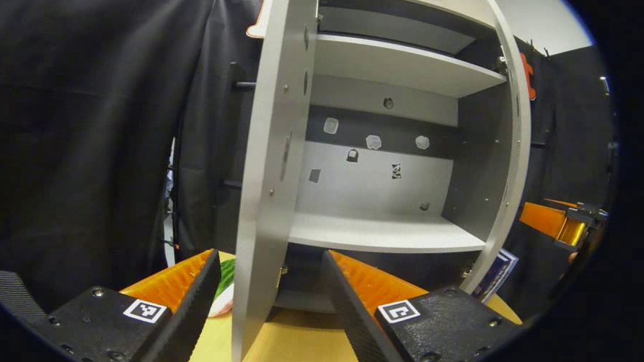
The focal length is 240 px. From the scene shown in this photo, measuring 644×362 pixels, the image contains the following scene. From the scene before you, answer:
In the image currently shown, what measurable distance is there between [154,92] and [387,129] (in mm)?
703

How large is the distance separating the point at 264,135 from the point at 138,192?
628 millimetres

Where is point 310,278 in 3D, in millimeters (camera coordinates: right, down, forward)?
(-17, 276, 528)

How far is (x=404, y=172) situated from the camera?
0.663 m

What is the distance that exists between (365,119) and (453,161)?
325 mm

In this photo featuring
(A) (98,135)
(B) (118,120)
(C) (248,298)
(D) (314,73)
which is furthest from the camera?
(D) (314,73)

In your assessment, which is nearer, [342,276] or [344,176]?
[342,276]

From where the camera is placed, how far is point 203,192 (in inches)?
28.66

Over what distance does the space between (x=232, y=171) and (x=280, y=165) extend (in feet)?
1.992

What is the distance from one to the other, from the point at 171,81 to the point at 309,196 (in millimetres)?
605

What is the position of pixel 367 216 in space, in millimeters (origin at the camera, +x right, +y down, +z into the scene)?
(123, 109, 604)

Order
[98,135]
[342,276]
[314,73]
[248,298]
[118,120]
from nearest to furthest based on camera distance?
[342,276]
[248,298]
[98,135]
[118,120]
[314,73]

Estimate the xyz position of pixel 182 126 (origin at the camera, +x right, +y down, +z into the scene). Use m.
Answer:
(-0.472, -0.204, 0.658)

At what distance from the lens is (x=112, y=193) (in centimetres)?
42.1

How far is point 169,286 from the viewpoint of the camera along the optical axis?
0.084 meters

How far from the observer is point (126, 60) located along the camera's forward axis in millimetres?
354

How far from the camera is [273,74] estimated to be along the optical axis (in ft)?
0.438

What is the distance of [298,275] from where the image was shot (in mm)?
535

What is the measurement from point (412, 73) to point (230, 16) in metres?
0.758

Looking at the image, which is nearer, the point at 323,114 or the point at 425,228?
the point at 425,228

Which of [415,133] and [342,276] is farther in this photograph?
[415,133]

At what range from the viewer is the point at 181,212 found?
723 mm

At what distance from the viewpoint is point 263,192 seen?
0.154 meters
